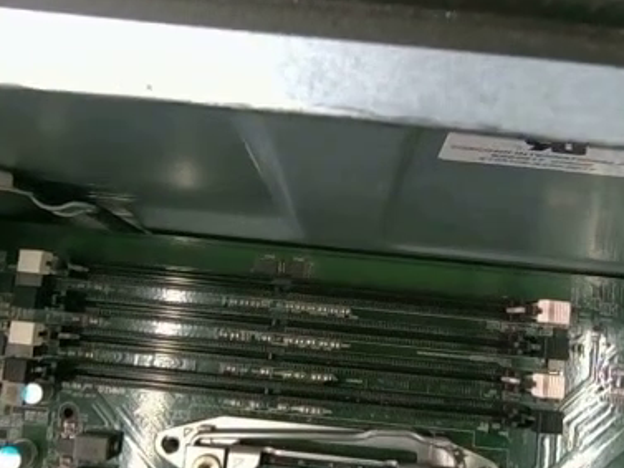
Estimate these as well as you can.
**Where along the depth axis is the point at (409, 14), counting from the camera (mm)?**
54

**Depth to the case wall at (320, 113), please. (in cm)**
5.4

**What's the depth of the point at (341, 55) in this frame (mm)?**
54

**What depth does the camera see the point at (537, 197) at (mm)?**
121

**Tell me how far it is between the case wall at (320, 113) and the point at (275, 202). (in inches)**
3.7

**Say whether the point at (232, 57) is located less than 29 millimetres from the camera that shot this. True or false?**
false

